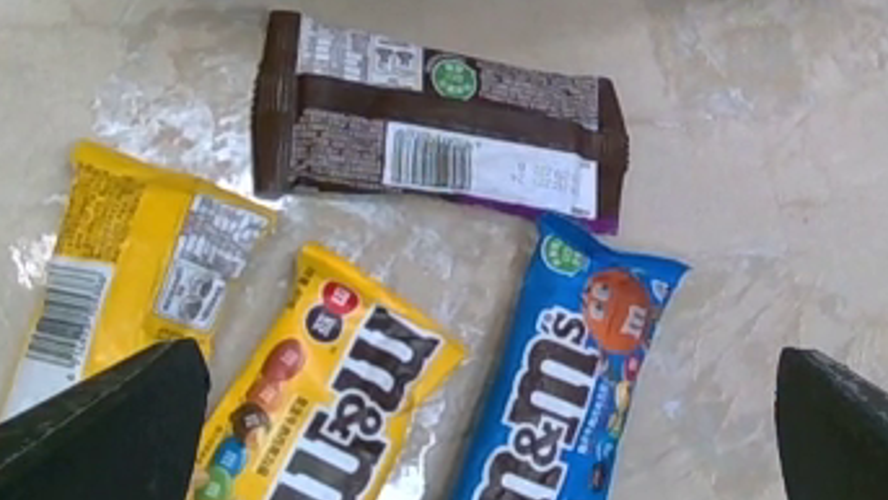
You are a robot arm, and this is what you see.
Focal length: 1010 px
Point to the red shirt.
Can't see any red shirt
Find a brown packet and give the pixel.
436,123
Determine if the blue packet at 557,402 is positioned left of the end effector. Return a boolean.
False
